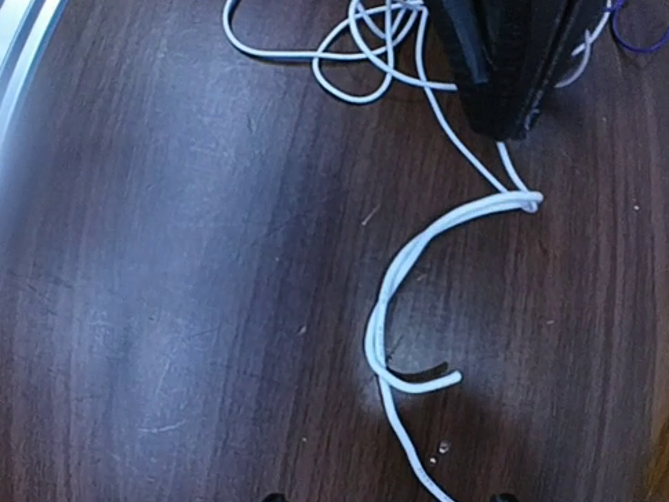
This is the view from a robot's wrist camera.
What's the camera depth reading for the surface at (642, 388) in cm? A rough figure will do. 14cm.
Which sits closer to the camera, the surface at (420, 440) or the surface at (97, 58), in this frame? The surface at (420, 440).
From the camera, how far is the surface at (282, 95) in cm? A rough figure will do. 16cm.
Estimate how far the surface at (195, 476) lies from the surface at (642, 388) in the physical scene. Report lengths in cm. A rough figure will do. 16cm.
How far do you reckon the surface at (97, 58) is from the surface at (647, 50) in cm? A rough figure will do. 23cm.
